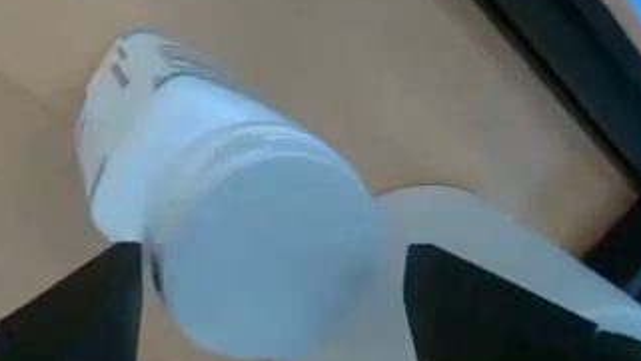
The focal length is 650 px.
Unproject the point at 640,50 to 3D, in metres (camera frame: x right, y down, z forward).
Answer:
(0.087, -0.036, 0.195)

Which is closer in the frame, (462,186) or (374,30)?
(374,30)

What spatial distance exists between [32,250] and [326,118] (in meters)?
0.092

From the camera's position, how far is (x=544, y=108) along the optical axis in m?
0.220

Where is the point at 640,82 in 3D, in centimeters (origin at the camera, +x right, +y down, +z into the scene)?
(8.9, -2.8, 19.9)

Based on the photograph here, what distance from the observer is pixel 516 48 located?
0.206 metres

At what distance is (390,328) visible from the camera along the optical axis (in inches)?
6.84

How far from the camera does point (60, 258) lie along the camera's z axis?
17.3 centimetres

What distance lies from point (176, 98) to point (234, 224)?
3.3 centimetres

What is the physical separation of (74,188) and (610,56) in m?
0.154

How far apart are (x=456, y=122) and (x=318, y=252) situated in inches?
4.62

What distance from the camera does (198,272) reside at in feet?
0.315

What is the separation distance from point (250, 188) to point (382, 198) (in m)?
0.111

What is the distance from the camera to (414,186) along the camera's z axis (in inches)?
8.20

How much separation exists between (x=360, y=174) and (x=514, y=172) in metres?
0.056

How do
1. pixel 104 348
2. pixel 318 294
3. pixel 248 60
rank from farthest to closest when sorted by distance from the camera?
pixel 248 60 > pixel 318 294 > pixel 104 348

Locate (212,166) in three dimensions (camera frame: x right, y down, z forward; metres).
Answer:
(-0.016, -0.002, 0.093)

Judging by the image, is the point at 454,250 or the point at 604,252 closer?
the point at 454,250

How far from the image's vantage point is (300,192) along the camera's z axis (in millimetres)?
98

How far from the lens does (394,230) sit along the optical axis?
19.0cm

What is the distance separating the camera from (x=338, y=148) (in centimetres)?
19.6

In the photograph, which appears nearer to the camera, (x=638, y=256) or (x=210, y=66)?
(x=210, y=66)

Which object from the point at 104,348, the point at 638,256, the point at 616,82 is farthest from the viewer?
the point at 638,256
